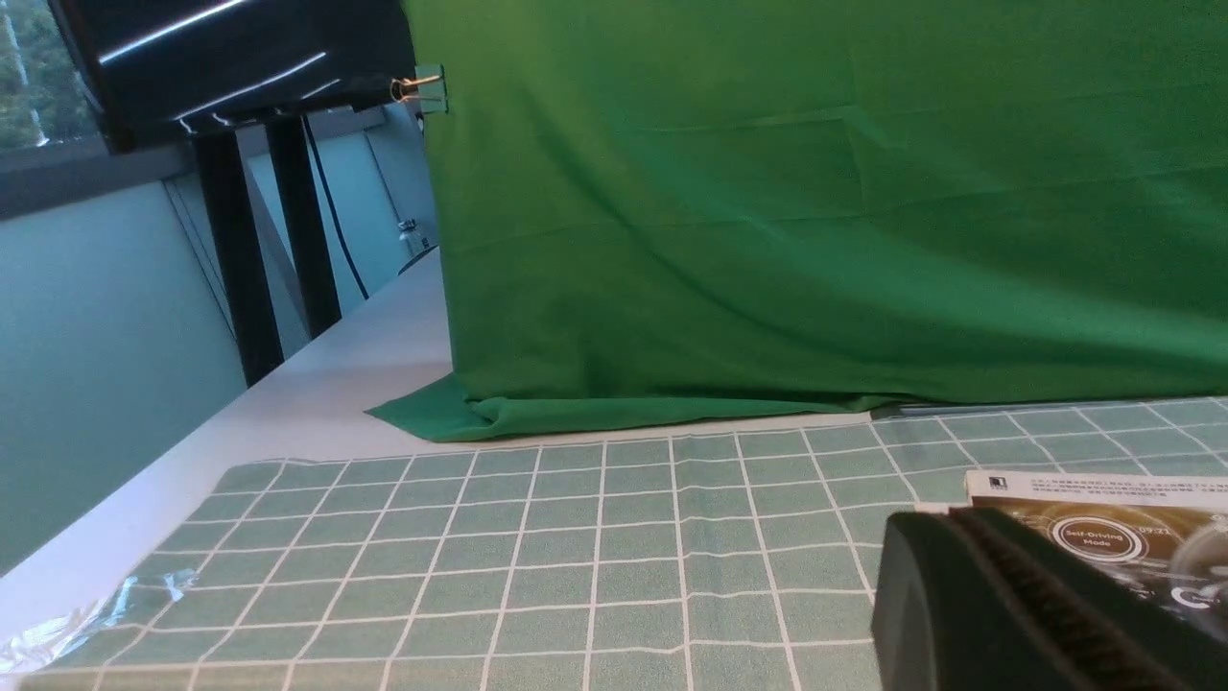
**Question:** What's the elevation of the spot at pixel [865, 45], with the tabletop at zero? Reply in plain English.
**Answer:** Its height is 9.4 inches.

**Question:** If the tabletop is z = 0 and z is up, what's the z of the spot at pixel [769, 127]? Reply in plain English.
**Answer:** It's 7.6 inches up.

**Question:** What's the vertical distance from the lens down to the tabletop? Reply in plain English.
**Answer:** It's 9.9 inches up.

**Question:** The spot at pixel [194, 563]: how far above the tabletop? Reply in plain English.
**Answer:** Its height is 0.0 inches.

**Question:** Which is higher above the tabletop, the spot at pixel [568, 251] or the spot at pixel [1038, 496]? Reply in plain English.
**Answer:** It's the spot at pixel [568, 251].

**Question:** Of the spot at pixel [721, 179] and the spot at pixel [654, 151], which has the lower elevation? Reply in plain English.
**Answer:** The spot at pixel [721, 179] is lower.

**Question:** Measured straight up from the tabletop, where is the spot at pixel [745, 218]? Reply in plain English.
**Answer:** Its height is 5.1 inches.

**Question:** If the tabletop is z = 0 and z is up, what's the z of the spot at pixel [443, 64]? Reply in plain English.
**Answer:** Its height is 10.6 inches.

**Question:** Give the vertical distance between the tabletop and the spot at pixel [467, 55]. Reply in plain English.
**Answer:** Its height is 10.8 inches.

